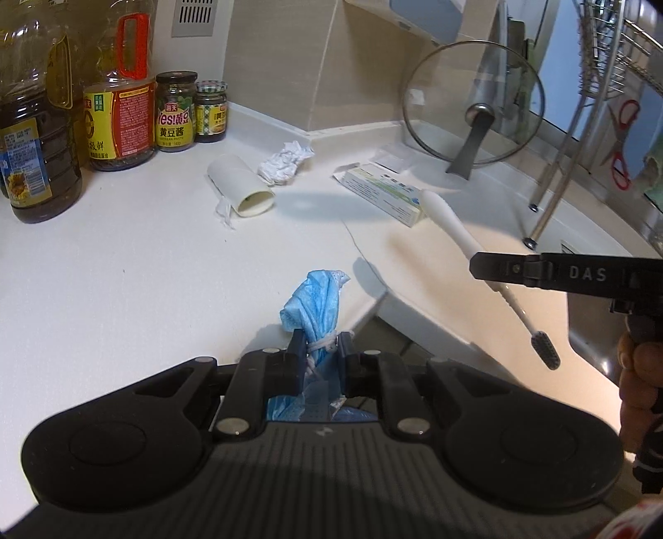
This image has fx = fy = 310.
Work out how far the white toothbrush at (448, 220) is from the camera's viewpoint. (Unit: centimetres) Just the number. 21.9
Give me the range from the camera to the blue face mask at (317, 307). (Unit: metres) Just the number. 0.156
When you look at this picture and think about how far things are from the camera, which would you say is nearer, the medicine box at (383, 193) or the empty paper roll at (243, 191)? empty paper roll
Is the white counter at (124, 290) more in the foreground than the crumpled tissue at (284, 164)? yes
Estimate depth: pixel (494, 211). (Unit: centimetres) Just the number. 51.6
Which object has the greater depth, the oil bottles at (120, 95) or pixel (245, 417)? oil bottles at (120, 95)
